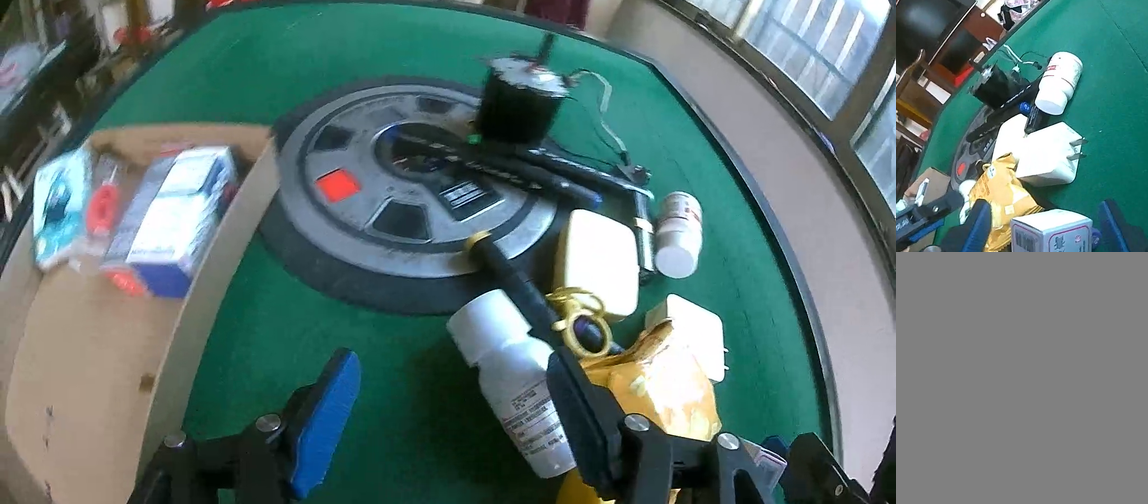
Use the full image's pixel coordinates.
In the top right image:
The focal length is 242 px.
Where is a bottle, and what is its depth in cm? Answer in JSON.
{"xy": [1058, 79], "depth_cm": 21.6}
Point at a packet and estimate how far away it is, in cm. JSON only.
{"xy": [1006, 197], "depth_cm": 16.7}
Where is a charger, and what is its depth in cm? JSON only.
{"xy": [1051, 158], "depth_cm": 17.4}
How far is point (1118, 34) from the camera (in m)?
0.236
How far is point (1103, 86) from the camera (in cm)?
21.1
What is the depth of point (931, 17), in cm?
182.3
